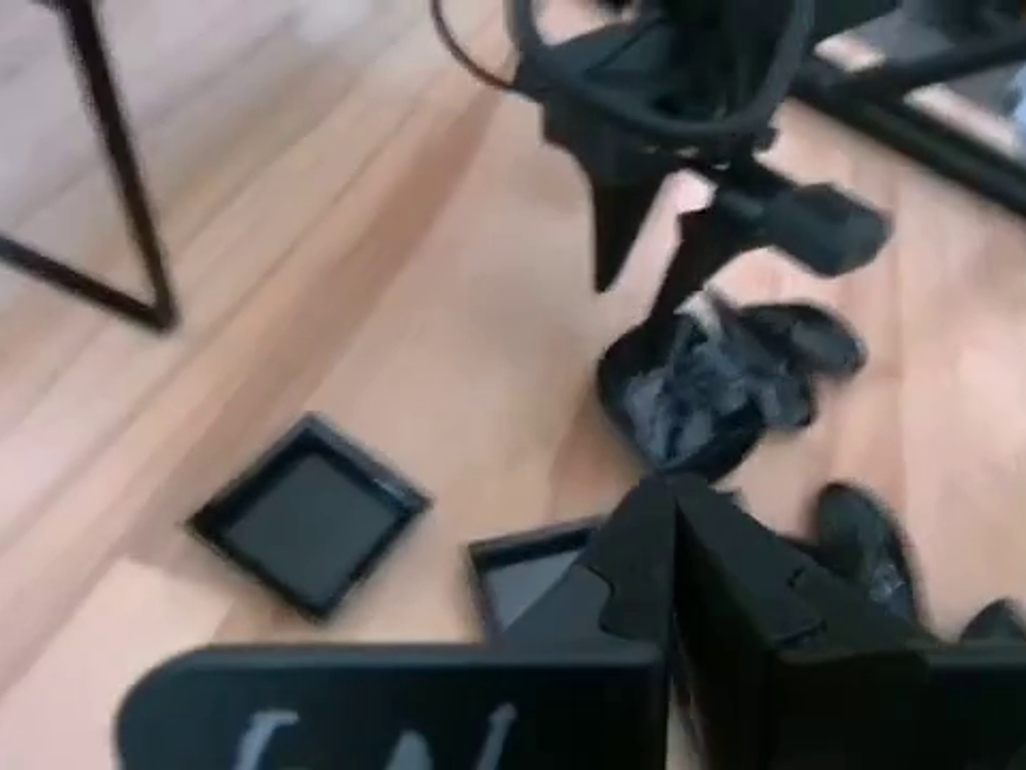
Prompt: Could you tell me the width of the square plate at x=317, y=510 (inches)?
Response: 2.4

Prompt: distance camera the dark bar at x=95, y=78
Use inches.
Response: 7.8

